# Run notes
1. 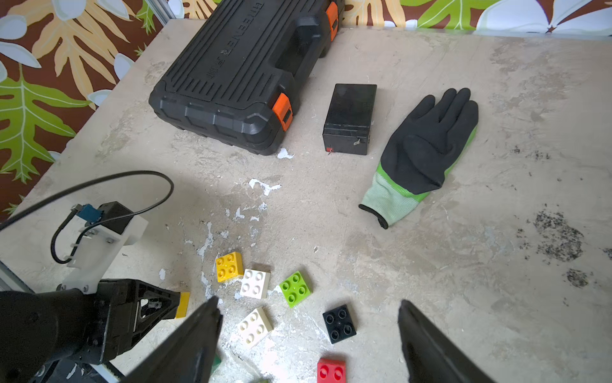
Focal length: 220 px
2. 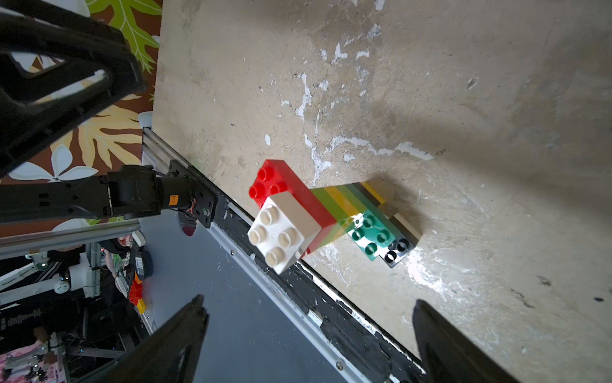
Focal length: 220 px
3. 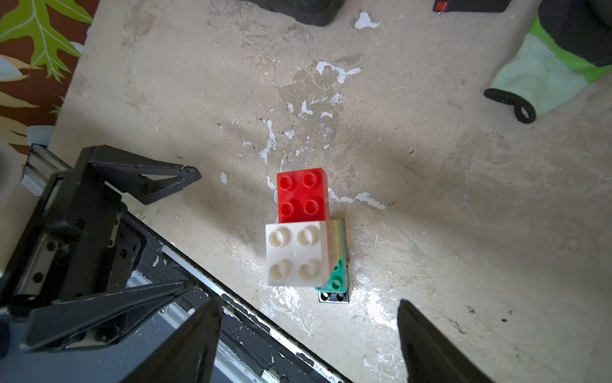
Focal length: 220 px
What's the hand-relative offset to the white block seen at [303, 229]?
left: 0.1 in; up: 0.8 in; forward: 1.2 in
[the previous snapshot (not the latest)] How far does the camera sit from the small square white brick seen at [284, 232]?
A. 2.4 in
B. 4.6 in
B
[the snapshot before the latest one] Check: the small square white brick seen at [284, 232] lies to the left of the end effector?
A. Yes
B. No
A
